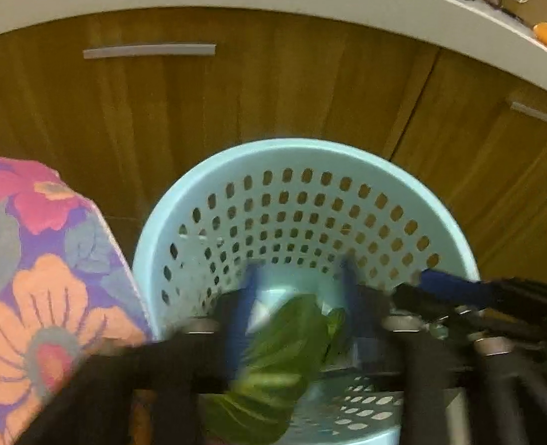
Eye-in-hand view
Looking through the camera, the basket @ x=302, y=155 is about 29.3 centimetres away.
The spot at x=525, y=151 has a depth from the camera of 36.4 centimetres.
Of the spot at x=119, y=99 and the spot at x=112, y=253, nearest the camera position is the spot at x=112, y=253.
